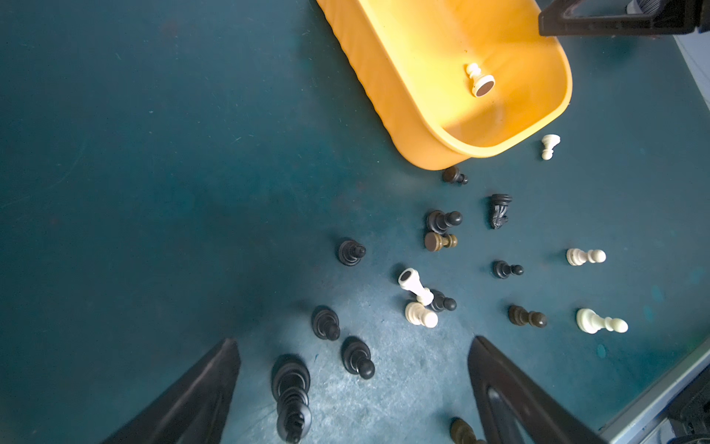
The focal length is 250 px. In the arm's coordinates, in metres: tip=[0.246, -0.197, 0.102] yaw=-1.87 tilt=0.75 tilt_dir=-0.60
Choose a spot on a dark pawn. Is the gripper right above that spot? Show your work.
Dark pawn: at (357, 360)
Going straight down, the gripper lands at: (323, 325)
Offset right in the image ≈ 0.023 m
Offset up in the image ≈ -0.021 m
Image right, in the arm's axes = (cos(yaw), sin(yaw)) = (cos(-1.87), sin(-1.87)) = (-0.295, -0.956)
Image up, in the arm's axes = (-sin(yaw), cos(yaw)) = (0.956, -0.295)
Move = offset right × image right + offset up × image up = 0.023 × (-0.295, -0.956) + (-0.021) × (0.956, -0.295) = (-0.027, -0.016) m
Goal = tip + move = (0.246, -0.197) + (-0.027, -0.016) = (0.219, -0.213) m
Length of the move = √((-0.027)² + (-0.016)²) = 0.031 m
Lined up (within 0.02 m)? 0.031 ≥ 0.02, so no
